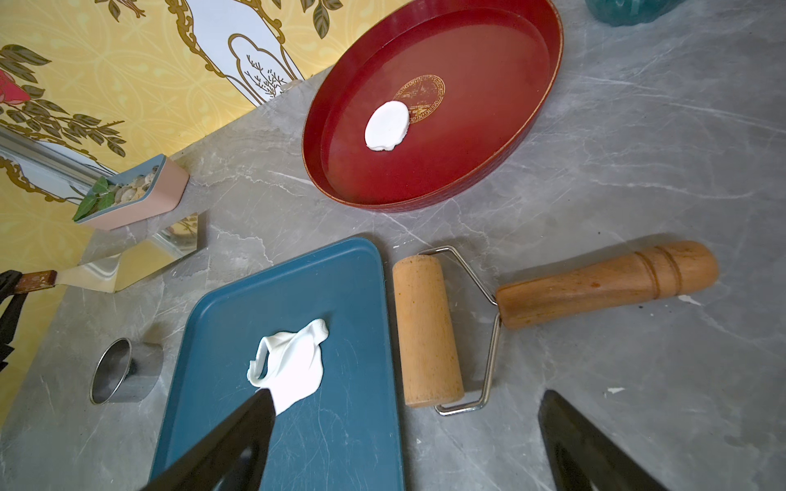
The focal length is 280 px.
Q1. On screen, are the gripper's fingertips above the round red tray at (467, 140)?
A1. No.

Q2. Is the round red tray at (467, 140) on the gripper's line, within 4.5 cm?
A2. No

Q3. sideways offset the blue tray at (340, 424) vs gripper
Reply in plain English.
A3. To line the gripper up with the blue tray at (340, 424), it needs to move 4.9 cm to the left.

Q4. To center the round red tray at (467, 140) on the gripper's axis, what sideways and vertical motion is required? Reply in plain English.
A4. In the gripper's own frame, pointing the fingers straight at the round red tray at (467, 140) calls for a shift of 6.4 cm to the right and 5.4 cm up.

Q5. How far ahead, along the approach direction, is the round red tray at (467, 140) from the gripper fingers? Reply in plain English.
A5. The approach-axis offset between the TCP and the round red tray at (467, 140) is 23.0 cm.

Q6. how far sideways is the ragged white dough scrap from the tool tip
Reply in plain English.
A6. Measured left/right from the fingertips, the ragged white dough scrap sits 9.8 cm to the left.

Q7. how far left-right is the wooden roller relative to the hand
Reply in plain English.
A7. To line the gripper up with the wooden roller, it needs to move 1.5 cm to the right.

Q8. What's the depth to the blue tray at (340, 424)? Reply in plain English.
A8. The z-distance from the camera to the blue tray at (340, 424) is 22.1 cm.

